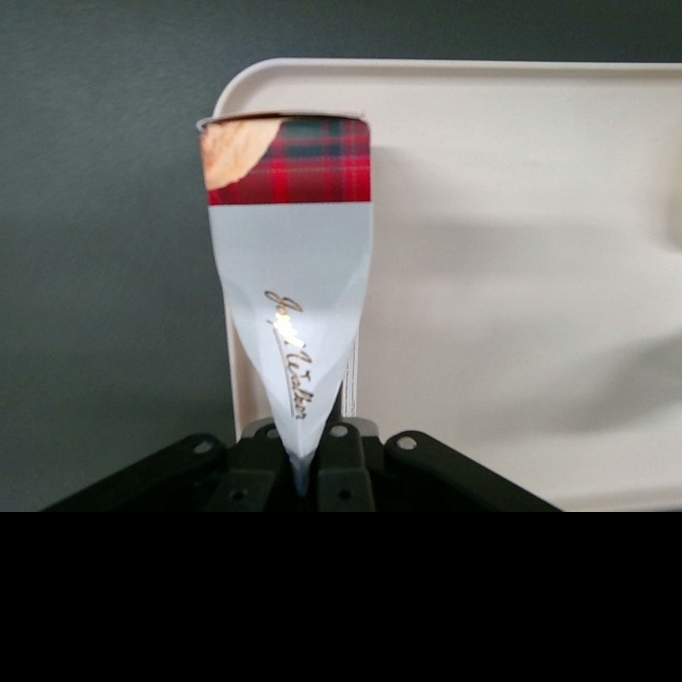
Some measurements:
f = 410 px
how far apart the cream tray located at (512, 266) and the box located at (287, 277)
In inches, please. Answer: 6.4 inches.
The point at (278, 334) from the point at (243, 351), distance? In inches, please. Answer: 4.8 inches.
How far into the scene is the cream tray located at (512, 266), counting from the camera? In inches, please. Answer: 9.0 inches.
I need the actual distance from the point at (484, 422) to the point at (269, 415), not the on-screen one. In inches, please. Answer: 5.0 inches.
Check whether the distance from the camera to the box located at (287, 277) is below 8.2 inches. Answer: Yes.
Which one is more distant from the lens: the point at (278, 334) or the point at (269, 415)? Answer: The point at (269, 415).
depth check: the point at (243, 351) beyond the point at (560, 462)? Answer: No.
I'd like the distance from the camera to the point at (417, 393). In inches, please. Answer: 9.3 inches.
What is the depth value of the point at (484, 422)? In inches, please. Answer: 9.7 inches.
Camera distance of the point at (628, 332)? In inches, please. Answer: 9.7 inches.
